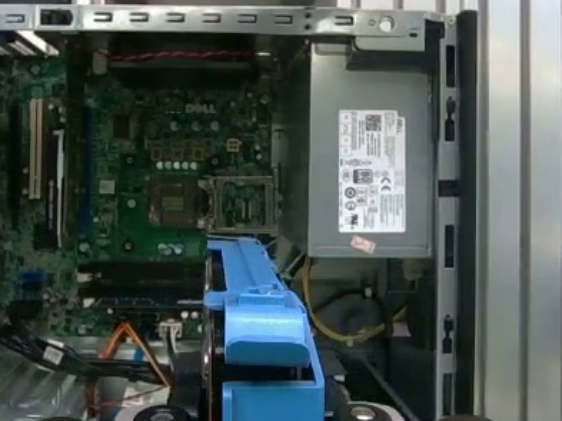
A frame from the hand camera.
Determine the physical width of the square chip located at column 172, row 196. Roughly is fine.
The square chip located at column 172, row 196 is approximately 4 centimeters in width.
